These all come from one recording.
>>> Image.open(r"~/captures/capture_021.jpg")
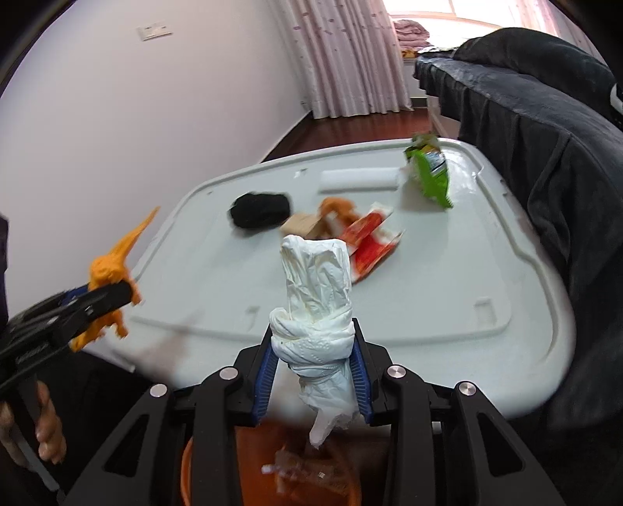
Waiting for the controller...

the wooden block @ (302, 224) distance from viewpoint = 0.263m
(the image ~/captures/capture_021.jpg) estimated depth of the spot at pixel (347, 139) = 1.386m
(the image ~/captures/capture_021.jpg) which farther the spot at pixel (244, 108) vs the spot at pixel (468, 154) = the spot at pixel (244, 108)
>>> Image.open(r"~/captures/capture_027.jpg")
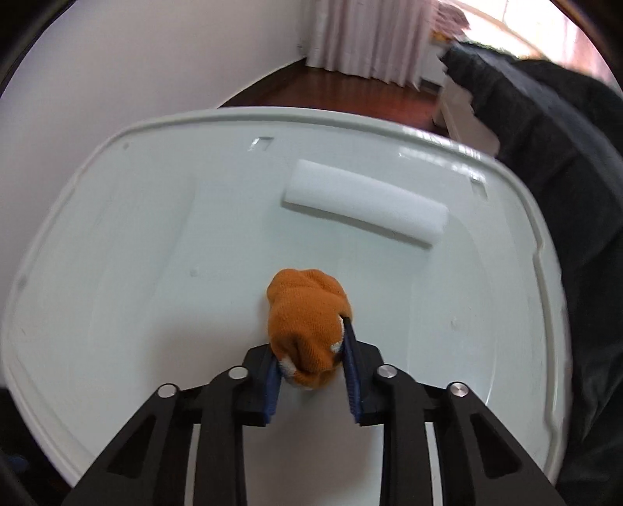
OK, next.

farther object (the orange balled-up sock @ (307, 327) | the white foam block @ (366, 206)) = the white foam block
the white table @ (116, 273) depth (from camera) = 0.146m
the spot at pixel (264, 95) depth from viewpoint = 1.086m
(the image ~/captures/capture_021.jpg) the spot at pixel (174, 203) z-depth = 0.757m
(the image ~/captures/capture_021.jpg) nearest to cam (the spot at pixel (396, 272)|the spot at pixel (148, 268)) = the spot at pixel (396, 272)
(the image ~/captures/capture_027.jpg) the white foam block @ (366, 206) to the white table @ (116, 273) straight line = 0.202m
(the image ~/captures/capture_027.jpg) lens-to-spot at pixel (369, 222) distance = 0.166m
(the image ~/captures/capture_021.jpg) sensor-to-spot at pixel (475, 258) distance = 0.204m
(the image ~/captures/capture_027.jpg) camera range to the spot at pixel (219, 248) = 0.159m
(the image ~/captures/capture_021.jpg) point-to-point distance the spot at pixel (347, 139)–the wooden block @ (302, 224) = 1.393m
